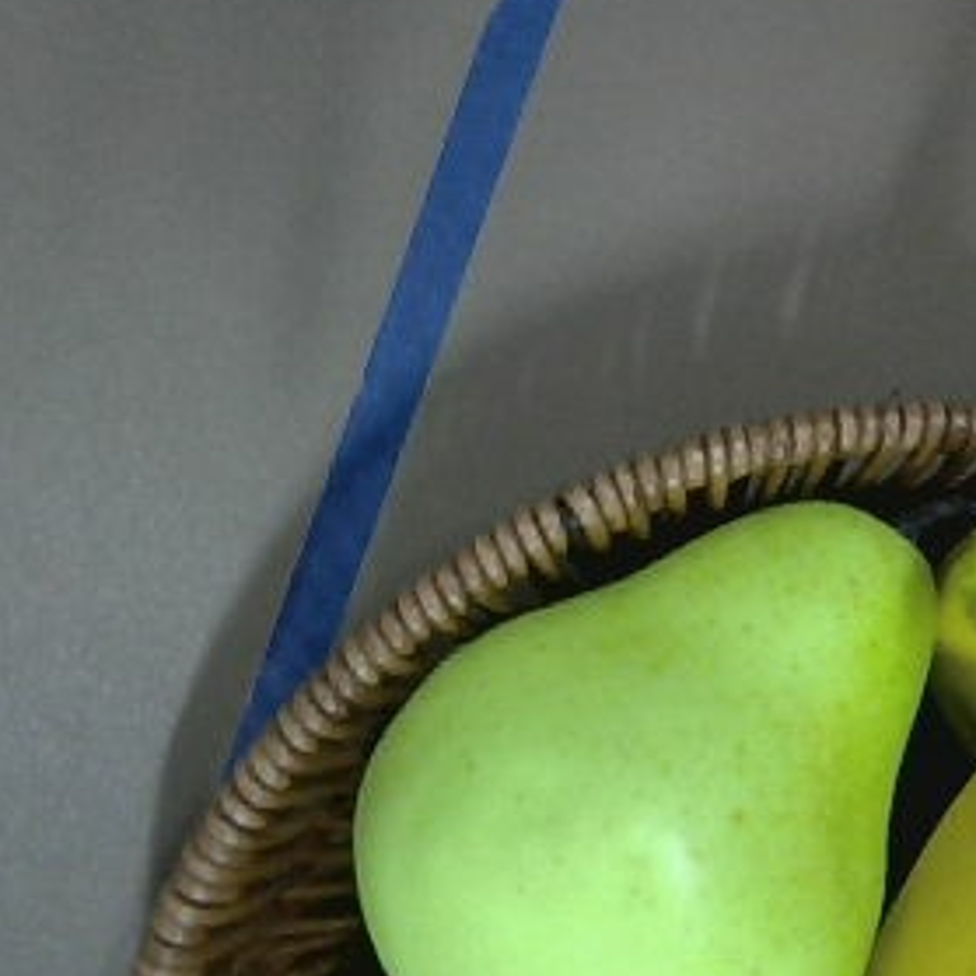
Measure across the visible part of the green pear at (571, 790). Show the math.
True size ~ 6.8 cm
Edges: (374, 752), (882, 852)
Size in the image = sqrt((882 - 374)**2 + (852 - 752)**2) = 518 px
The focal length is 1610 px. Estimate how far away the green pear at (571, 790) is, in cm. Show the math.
Depth = focal length * true size / size in the image = 1610 * 6.8 / 518 = 21.1 cm
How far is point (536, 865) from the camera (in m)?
0.197
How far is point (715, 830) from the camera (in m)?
0.198
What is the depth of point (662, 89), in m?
0.253
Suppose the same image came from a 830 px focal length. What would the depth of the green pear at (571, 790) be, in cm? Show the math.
Depth = focal length * true size / size in the image = 830 * 6.8 / 518 = 10.9 cm
